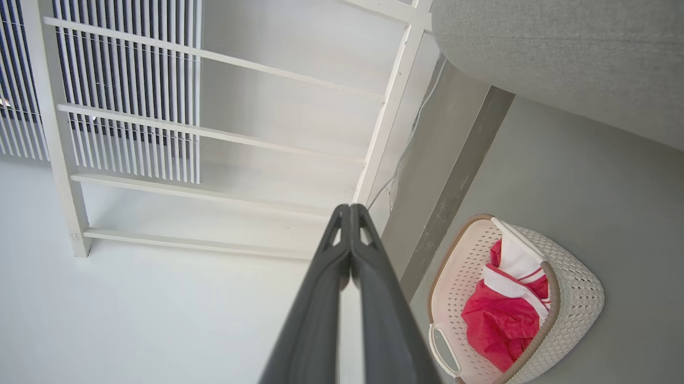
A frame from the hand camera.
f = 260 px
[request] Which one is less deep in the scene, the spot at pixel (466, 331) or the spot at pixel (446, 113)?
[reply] spot at pixel (466, 331)
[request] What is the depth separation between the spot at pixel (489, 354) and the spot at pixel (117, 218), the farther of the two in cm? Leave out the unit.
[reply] 37.9
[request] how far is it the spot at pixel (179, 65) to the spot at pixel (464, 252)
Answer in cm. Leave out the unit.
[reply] 81.4
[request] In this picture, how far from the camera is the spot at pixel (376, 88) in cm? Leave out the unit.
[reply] 95.0
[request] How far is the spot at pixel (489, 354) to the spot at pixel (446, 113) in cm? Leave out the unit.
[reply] 60.8
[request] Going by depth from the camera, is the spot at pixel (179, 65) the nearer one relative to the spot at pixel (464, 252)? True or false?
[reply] False
